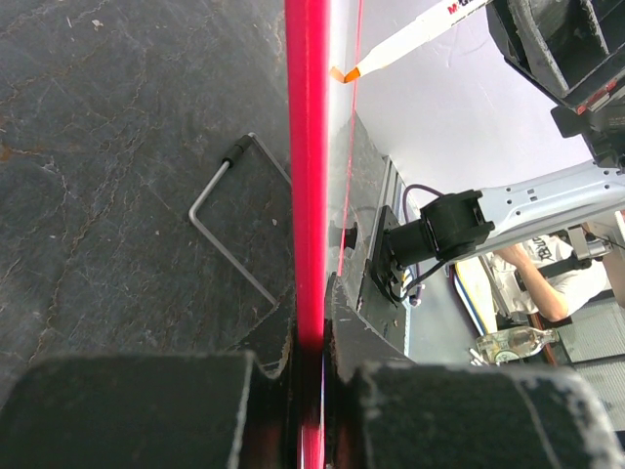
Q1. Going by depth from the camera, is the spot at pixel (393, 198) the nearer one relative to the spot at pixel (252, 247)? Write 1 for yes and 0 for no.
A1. 0

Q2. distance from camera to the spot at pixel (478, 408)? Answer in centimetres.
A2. around 2.8 centimeters

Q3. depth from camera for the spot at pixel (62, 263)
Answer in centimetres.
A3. around 19.1 centimeters

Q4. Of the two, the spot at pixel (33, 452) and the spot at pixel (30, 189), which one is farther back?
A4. the spot at pixel (30, 189)

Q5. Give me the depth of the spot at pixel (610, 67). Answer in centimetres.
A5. around 17.7 centimeters

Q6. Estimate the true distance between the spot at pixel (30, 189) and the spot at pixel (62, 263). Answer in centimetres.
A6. around 4.0 centimeters

